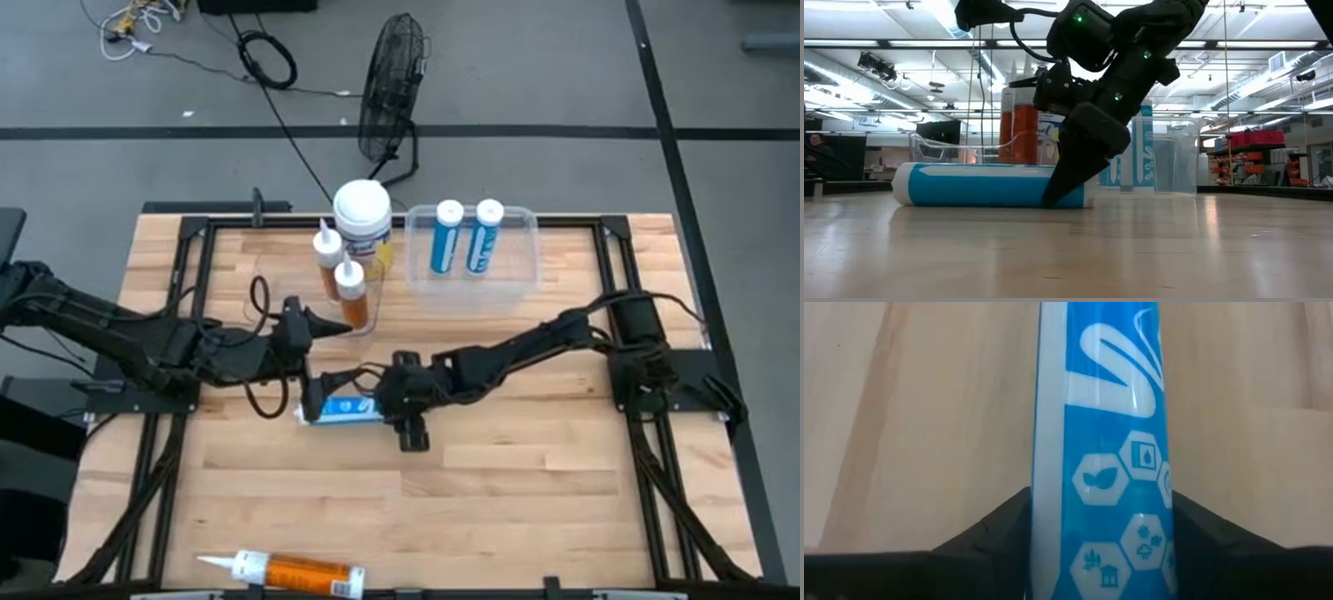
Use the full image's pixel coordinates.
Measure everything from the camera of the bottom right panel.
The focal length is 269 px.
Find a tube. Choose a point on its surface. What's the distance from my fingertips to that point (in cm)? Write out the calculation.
Where the fingertips would meet: at (1092, 498), depth: about 10.9 cm
Tube: at (1103, 451), depth: about 7.8 cm
Forward = object depth - fingertip depth = 7.8 - 10.9 = -3.1 cm
Right of the fingertips: about 0.0 cm
Down from the fingertips: about -1.9 cm
Total distance = sqrt(forward^2 + right^2 + down^2) = sqrt((-3.1)^2 + 0.0^2 + (-1.9)^2) = 3.6 cm
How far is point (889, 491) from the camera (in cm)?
11.3
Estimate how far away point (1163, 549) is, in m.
0.08
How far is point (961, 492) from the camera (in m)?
0.11
